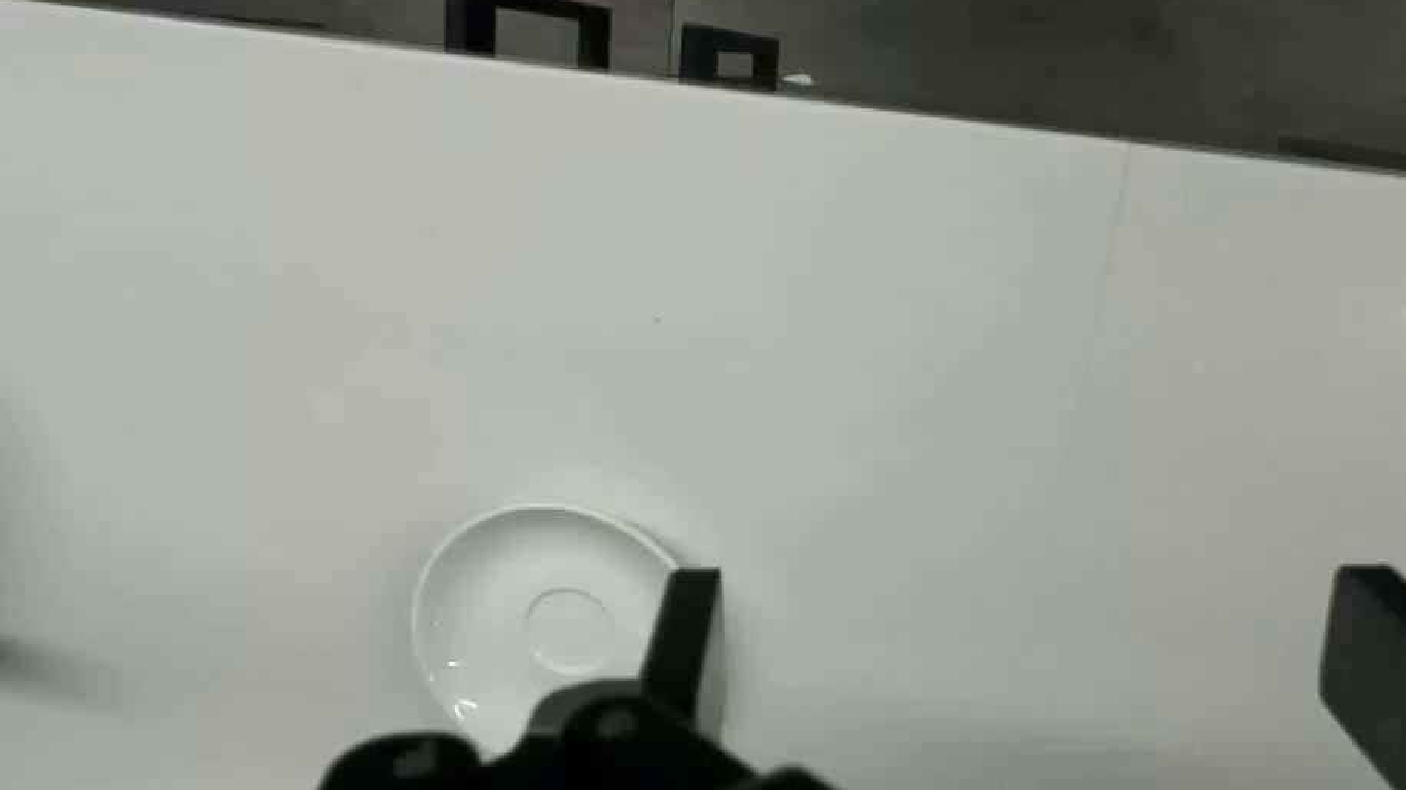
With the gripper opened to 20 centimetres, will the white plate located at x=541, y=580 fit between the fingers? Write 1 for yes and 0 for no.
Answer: 1
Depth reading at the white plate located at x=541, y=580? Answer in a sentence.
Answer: The z-distance from the camera to the white plate located at x=541, y=580 is 45.1 centimetres.
